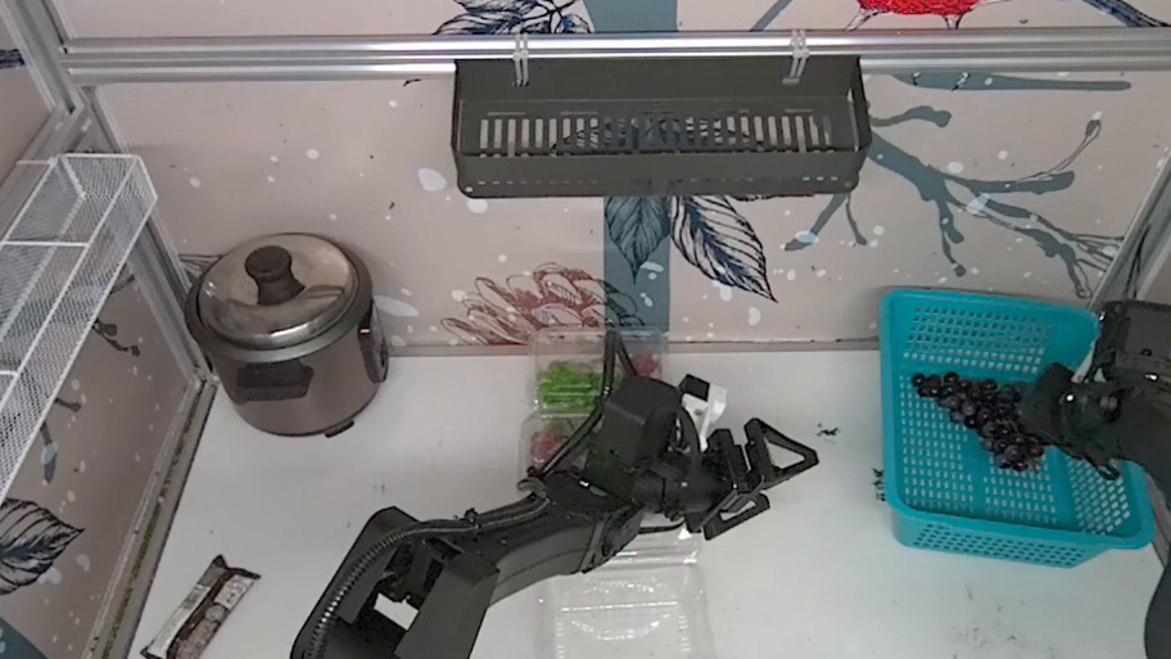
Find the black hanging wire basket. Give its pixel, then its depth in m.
(525, 127), 0.957 m
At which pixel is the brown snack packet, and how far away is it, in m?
(198, 618), 0.972 m
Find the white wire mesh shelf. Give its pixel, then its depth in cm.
(62, 238), 91.2 cm
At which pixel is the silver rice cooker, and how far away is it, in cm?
(292, 329), 101.4 cm
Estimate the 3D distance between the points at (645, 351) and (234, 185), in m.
0.530
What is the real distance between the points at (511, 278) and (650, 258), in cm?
18.0
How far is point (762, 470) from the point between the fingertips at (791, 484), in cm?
10.7
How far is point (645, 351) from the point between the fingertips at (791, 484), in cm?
32.9
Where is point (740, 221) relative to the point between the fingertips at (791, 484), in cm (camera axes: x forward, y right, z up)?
22.2, -1.7, 31.1
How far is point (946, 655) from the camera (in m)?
0.955
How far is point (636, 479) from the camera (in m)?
0.803
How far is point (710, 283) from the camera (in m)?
1.212
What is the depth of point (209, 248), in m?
1.150
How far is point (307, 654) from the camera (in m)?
0.585
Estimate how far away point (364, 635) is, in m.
0.579
